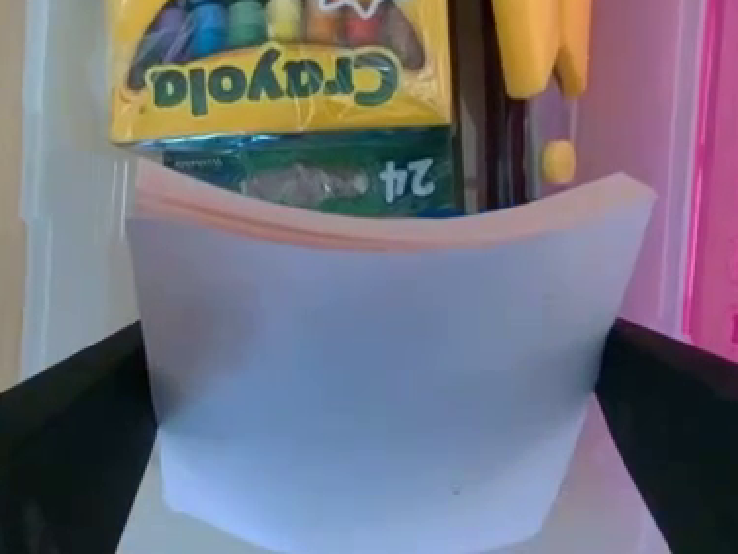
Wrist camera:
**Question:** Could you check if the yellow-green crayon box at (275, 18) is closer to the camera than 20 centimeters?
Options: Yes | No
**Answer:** Yes

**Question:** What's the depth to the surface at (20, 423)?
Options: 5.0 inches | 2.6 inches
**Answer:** 2.6 inches

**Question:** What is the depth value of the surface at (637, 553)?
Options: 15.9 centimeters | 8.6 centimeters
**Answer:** 15.9 centimeters

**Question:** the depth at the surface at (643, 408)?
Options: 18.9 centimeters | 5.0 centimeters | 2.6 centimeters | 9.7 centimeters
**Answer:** 9.7 centimeters

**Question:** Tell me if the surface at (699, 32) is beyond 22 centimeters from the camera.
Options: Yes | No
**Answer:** No

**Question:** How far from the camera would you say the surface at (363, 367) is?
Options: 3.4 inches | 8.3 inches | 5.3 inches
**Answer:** 3.4 inches

